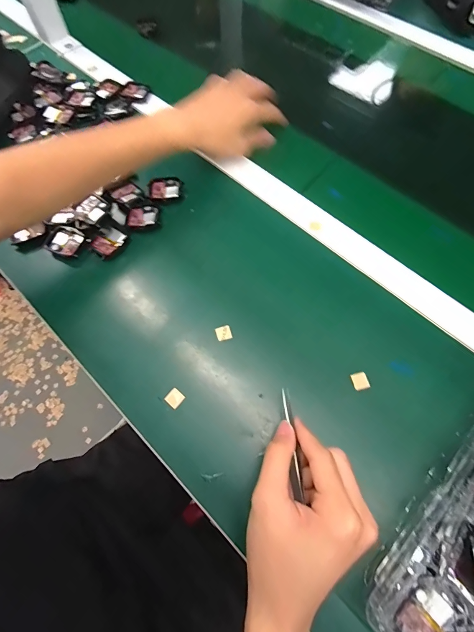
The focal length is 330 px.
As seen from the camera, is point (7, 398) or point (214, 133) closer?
point (214, 133)

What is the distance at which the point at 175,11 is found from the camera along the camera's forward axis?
49.82 inches

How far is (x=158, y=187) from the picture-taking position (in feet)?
1.430

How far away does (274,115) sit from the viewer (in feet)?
1.496

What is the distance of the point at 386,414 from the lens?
1.173ft

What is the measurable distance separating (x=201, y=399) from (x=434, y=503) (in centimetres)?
21.9

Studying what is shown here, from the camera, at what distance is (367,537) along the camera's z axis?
0.227 m

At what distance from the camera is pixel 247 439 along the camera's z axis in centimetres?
31.8

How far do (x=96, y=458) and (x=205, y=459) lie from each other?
0.266 metres

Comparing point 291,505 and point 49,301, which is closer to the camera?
point 291,505

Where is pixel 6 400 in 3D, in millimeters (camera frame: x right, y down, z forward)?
(-761, 278, 1079)

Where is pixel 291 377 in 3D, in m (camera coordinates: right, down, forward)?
(0.068, 0.077, 0.409)

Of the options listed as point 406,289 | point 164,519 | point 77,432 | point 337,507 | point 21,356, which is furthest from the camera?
point 21,356

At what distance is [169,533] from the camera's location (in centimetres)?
46.0

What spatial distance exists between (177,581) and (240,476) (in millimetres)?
257

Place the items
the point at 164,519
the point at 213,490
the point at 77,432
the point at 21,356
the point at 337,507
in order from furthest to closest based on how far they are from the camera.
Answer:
the point at 21,356
the point at 77,432
the point at 164,519
the point at 213,490
the point at 337,507

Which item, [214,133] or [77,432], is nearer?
[214,133]

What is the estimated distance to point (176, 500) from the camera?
475 millimetres

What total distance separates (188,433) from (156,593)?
0.889 feet

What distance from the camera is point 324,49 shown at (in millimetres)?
729

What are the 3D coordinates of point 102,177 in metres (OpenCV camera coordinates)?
(-0.149, -0.153, 0.362)

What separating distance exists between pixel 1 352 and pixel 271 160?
1123mm

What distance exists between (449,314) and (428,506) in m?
0.214
